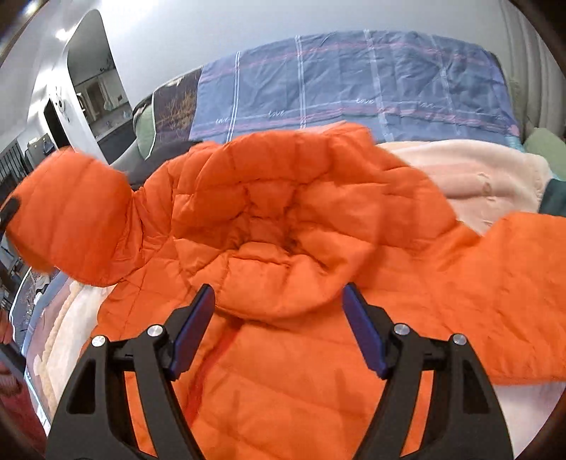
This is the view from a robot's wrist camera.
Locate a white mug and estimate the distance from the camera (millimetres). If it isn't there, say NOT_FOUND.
NOT_FOUND
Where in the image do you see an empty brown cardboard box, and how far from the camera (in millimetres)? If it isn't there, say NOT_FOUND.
NOT_FOUND
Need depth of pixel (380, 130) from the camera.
It's roughly 654 mm from the lens.
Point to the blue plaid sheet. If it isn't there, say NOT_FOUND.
(354, 81)
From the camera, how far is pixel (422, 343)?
Maybe 61 mm.
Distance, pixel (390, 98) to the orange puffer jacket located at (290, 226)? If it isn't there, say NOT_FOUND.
That's roughly 754 mm.
